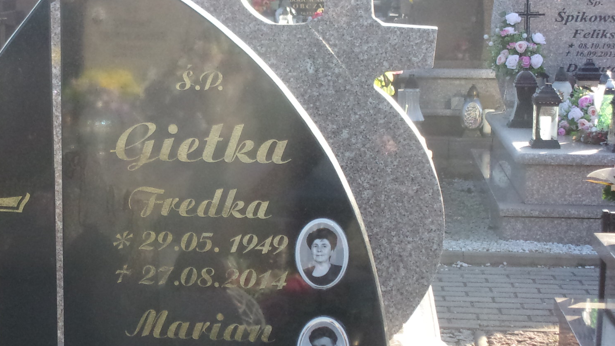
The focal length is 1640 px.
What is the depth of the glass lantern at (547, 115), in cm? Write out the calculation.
Edges: (547, 81), (545, 148)
True span ≈ 33.3 cm
Span in the image = √((547 − 545)² + (148 − 81)²) = 67 px
Depth = focal length × true span / span in the image = 1640 × 33.3 / 67 = 815.1 cm
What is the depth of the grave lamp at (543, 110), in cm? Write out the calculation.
Edges: (548, 81), (546, 148)
True span ≈ 33.5 cm
Span in the image = √((548 − 546)² + (148 − 81)²) = 67 px
Depth = focal length × true span / span in the image = 1640 × 33.5 / 67 = 820.0 cm
